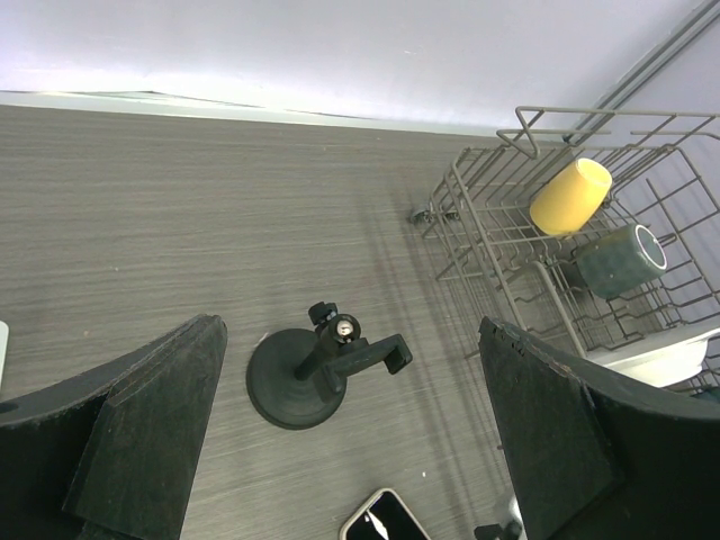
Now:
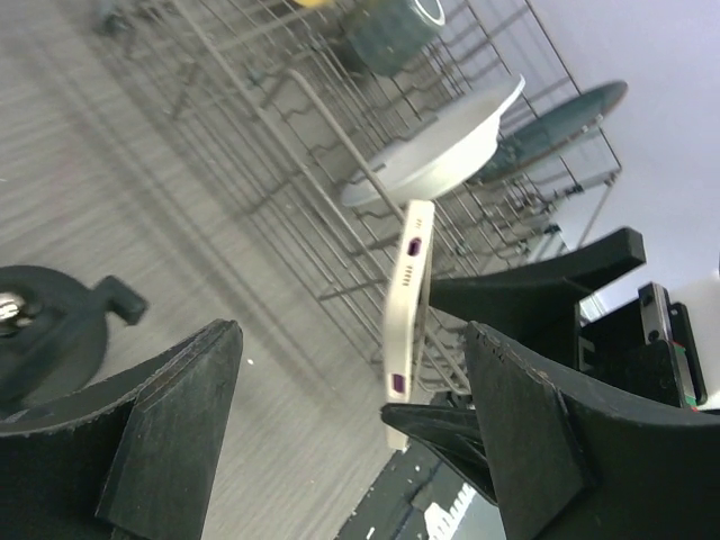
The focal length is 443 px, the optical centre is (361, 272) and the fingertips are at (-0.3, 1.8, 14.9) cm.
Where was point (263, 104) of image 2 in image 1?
[498, 288]
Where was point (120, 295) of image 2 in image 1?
[402, 346]
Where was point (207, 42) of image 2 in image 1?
[485, 237]
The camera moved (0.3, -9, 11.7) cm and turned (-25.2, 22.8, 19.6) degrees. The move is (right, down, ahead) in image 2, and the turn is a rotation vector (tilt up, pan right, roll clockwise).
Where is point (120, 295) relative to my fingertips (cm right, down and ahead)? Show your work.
Match in image 1: (402, 346)
Lens distortion: small
Corrected for the turn = (402, 346) rotated by (25.2, -22.8, -19.6) degrees = (209, 161)
Shift in y = 161 - 295 = -134 px
Pixels from centre = 161 - 272 = -111 px
Depth = (focal length * move down - pixels from centre * move ahead) / shift = (443 * (-9) - (-111) * 11.7) / (-134) = (-3987 - (-1298.7)) / (-134) = -2688.3 / (-134) = 20.1 cm
Right of the camera = (x - centre x) * depth / focal length = (120 - 361) * 20.1 / 443 = -10.9 cm
Down from the camera = (y - centre y) * depth / focal length = (295 - 272) * 20.1 / 443 = 1.0 cm
Offset = (right, down, depth) - fingertips = (-10.9, 1.0, 20.1) - (-0.3, 1.8, 14.9) = (-10.6, -0.8, 5.2) cm
Would the fingertips close on that exact spot? no
